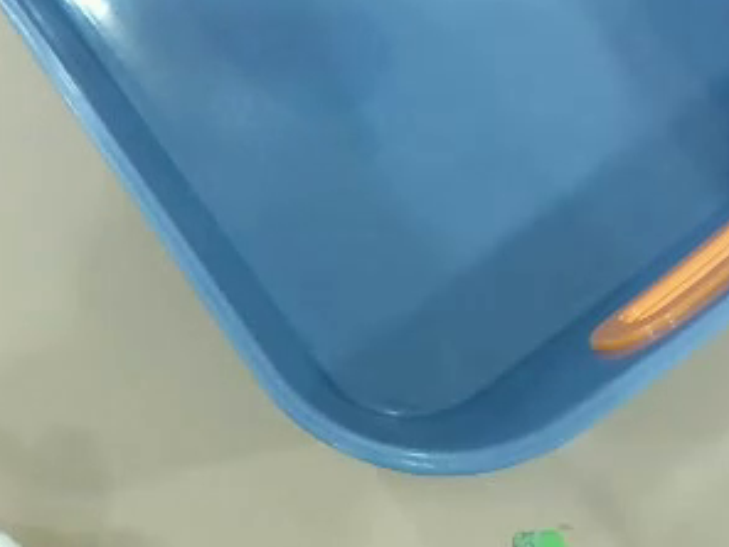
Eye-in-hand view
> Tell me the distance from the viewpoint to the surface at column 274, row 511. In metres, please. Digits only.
0.239
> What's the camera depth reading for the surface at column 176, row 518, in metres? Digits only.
0.239
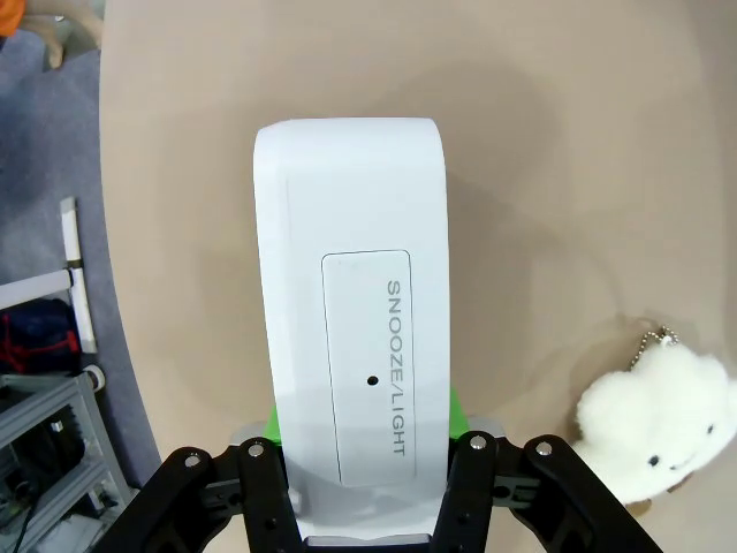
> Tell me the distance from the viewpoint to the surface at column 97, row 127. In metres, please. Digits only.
1.059
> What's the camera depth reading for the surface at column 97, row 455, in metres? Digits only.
1.066
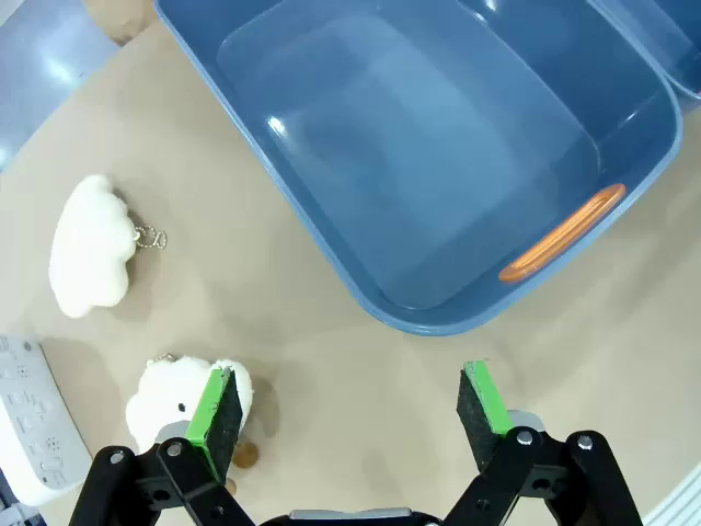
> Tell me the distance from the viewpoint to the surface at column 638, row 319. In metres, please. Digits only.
0.224
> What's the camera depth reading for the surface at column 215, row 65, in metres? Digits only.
0.270
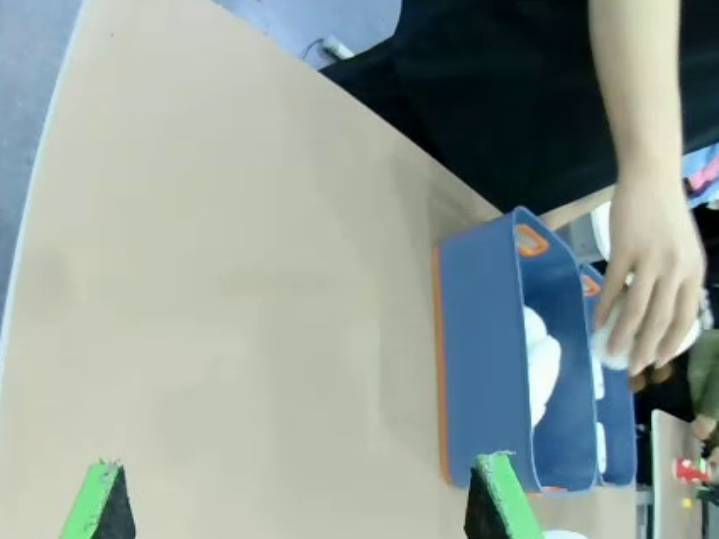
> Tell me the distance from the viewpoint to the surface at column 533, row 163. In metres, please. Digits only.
0.686
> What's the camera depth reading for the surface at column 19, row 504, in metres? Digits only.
0.250
